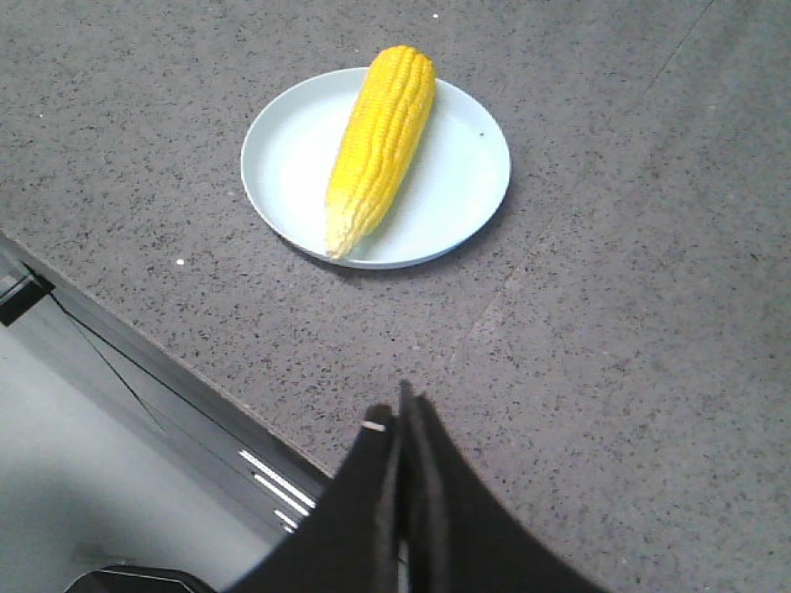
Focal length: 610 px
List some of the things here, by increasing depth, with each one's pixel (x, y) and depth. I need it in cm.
1. yellow corn cob: [391, 111], 40.0 cm
2. white plate: [459, 174], 43.4 cm

